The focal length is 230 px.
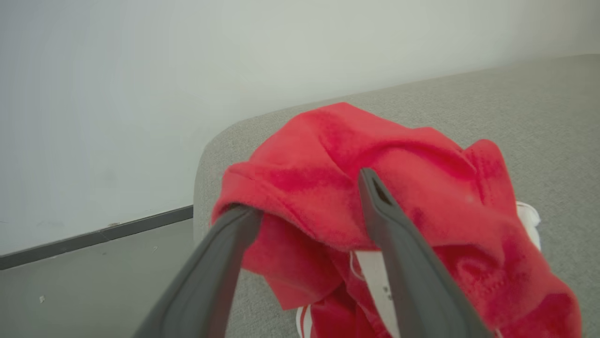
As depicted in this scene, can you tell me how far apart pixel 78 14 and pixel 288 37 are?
0.999 ft

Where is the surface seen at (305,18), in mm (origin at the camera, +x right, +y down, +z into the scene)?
(9, -244, 375)

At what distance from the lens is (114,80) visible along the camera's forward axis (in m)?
0.378

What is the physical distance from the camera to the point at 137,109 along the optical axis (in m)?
0.416

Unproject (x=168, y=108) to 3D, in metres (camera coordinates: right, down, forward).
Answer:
(-0.243, -0.111, 0.429)

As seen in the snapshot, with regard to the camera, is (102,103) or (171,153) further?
(171,153)

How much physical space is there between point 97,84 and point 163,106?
4.02 inches

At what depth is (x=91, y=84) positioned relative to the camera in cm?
37.2

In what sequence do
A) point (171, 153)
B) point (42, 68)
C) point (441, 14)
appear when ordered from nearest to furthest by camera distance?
point (42, 68) → point (441, 14) → point (171, 153)

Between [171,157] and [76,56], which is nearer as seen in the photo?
[76,56]

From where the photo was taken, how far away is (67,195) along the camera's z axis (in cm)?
48.7

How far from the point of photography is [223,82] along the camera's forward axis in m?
0.421

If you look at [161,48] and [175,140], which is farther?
[175,140]

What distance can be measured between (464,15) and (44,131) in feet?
2.615

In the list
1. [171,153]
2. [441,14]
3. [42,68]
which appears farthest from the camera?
[171,153]

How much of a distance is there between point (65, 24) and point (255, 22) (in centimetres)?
27.0

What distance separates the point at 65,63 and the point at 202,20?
0.224 m

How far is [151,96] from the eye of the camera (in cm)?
40.8

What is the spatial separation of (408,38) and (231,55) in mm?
325

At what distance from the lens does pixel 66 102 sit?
1.238ft

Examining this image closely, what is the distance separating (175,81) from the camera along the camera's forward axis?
402mm

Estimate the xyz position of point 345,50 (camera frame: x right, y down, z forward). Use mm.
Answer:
(84, -216, 428)

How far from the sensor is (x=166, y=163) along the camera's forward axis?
0.504 meters
